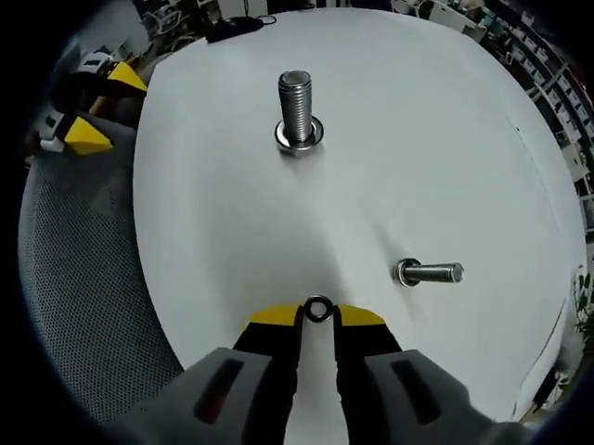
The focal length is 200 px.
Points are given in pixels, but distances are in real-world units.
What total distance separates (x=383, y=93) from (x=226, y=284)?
0.769 ft

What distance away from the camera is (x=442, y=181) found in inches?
5.64

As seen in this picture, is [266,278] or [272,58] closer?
[266,278]

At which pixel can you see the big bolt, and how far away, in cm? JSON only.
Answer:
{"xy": [298, 111], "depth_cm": 10.7}

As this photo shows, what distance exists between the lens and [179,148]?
0.506 ft

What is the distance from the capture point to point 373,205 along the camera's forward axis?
13.8 cm

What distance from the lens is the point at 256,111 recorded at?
16.1 cm

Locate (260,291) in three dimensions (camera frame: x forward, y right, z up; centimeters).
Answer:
(12.6, -3.3, -4.8)

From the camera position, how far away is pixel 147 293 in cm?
12.3

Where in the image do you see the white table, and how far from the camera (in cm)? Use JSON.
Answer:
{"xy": [418, 139], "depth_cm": 15.3}

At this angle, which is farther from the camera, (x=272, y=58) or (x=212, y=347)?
(x=272, y=58)

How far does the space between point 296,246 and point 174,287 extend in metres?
0.107

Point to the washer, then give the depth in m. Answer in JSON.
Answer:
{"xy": [317, 309], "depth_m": 0.122}

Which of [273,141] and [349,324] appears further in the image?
[273,141]

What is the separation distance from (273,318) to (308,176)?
0.331ft

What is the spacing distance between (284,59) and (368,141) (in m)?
0.163

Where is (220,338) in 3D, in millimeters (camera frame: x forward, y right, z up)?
(117, -66, -88)

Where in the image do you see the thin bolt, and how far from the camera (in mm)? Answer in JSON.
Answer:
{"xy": [427, 273], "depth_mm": 90}

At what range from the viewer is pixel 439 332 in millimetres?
115

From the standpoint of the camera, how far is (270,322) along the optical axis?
0.269 ft

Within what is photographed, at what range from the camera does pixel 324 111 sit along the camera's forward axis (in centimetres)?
15.9
